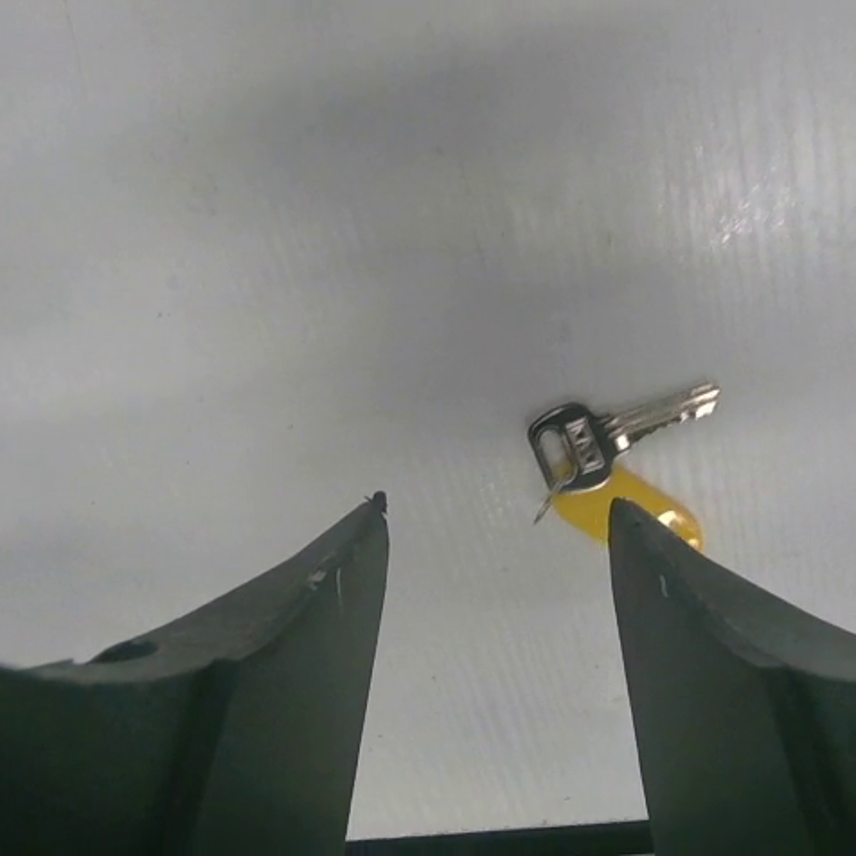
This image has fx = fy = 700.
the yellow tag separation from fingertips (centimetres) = 6.0
